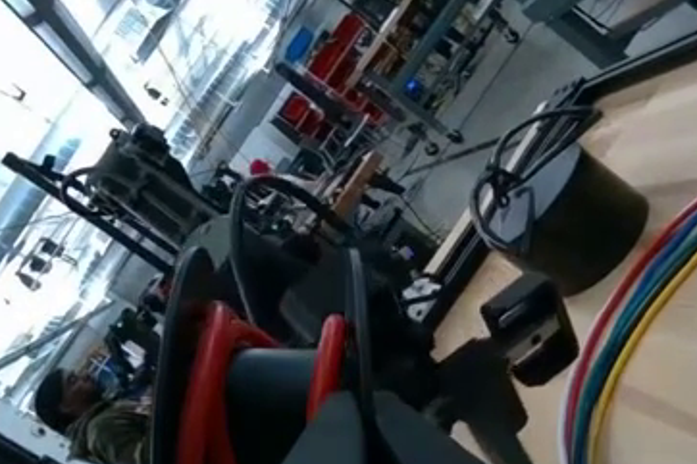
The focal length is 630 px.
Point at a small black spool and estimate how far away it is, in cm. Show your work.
Position in the image: (586, 206)
Opposite edges: (523, 185), (619, 262)
Span in pixels = sqrt((619 - 523)^2 + (262 - 185)^2) = 123 px
Physical span: about 9.4 cm
Depth = focal length * physical span / span in pixels = 630 * 9.4 / 123 = 48.1 cm
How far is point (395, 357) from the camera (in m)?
0.304
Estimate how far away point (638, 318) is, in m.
0.410
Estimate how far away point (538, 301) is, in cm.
29.5
